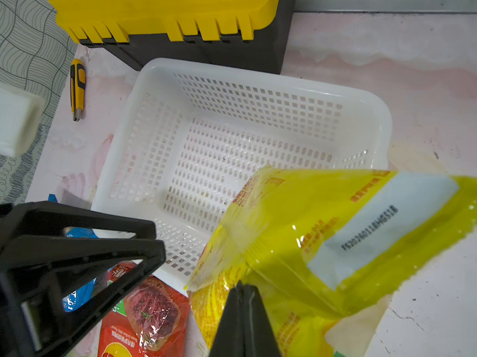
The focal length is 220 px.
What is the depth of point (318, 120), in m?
0.288
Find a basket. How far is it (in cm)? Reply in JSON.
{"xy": [212, 122], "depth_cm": 40.5}
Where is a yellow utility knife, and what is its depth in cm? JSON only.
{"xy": [77, 71], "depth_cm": 53.8}
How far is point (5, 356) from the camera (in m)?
0.104
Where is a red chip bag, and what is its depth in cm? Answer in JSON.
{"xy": [141, 342], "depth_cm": 30.6}
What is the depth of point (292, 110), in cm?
29.5
